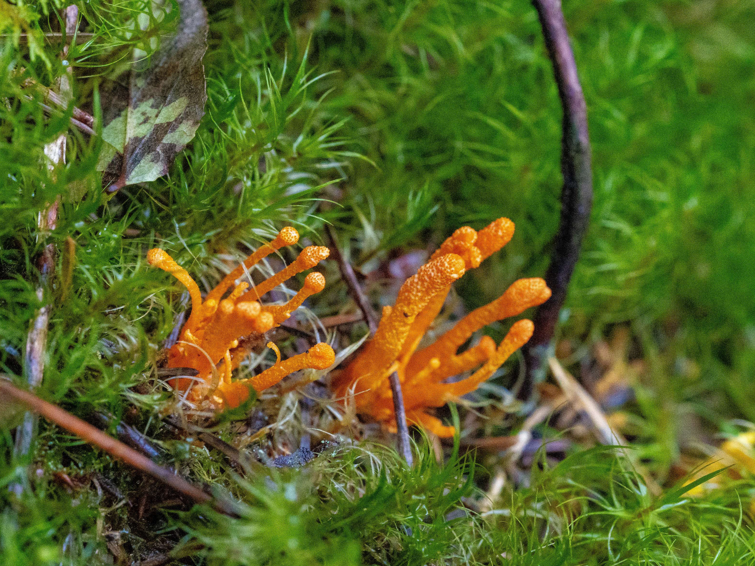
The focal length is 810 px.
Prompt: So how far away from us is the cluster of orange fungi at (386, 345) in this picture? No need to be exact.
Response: 4 inches.

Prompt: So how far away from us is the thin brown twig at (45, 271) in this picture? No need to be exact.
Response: 4 inches.

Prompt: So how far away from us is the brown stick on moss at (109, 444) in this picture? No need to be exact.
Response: 4 inches.

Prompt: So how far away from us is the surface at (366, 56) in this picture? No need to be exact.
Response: 5 inches.

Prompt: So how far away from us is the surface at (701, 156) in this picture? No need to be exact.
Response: 6 inches.

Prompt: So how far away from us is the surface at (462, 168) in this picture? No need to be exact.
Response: 6 inches.

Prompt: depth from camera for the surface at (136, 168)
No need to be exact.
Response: 4 inches.

